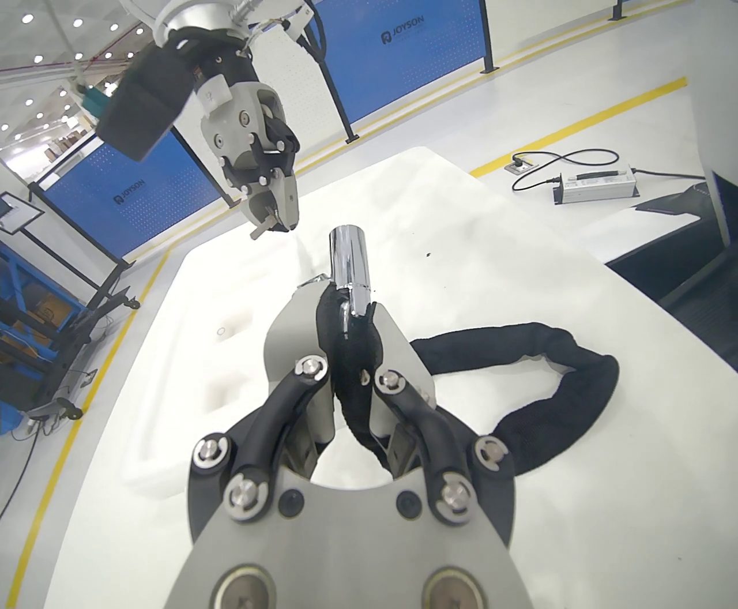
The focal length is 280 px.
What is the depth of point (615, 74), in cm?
156.0
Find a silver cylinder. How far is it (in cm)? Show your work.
Location: (349, 269)
Edge pixels: (331, 273), (367, 268)
Size in the image = sqrt((367 - 331)**2 + (273 - 268)**2) = 36 px
True size ~ 1.7 cm
Distance from the camera = focal length * true size / size in the image = 280 * 1.7 / 36 = 13.2 cm
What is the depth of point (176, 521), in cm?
22.3
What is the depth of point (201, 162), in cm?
263.2
